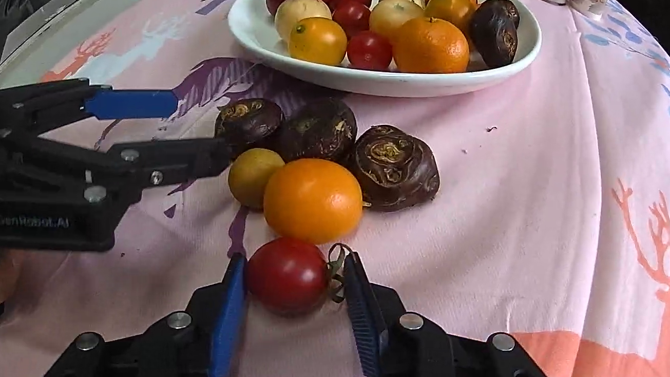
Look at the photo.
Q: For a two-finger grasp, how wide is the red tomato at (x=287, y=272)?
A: 0.031 m
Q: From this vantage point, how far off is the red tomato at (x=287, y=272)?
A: 0.107 m
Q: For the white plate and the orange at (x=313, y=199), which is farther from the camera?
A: the white plate
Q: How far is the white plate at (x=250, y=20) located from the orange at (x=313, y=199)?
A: 0.195 m
